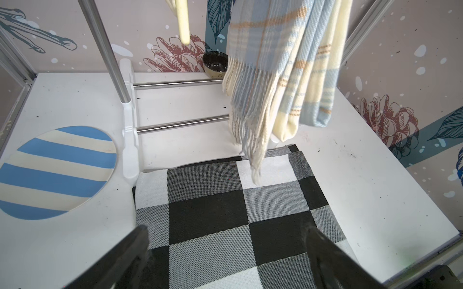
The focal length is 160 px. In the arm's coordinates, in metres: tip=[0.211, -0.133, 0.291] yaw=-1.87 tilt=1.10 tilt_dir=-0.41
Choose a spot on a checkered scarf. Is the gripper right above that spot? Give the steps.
Checkered scarf: at (285, 43)
Spot straight below the gripper: (199, 255)
Offset right in the picture ~ 0.061 m
Offset up in the picture ~ 0.182 m
Picture right, in the arm's axes = (cos(yaw), sin(yaw)) = (cos(-1.87), sin(-1.87)) = (-0.295, -0.956)
Picture up, in the arm's axes = (-sin(yaw), cos(yaw)) = (0.956, -0.295)
Move = offset right * picture right + offset up * picture up = 0.061 * (-0.295, -0.956) + 0.182 * (0.956, -0.295) = (0.156, -0.112) m
New position = tip + move = (0.211, -0.133) + (0.156, -0.112) = (0.367, -0.245) m
Length of the move = sqrt(0.156**2 + (-0.112)**2) = 0.192 m
Lined up (within 0.02 m)? 0.192 >= 0.02, so no
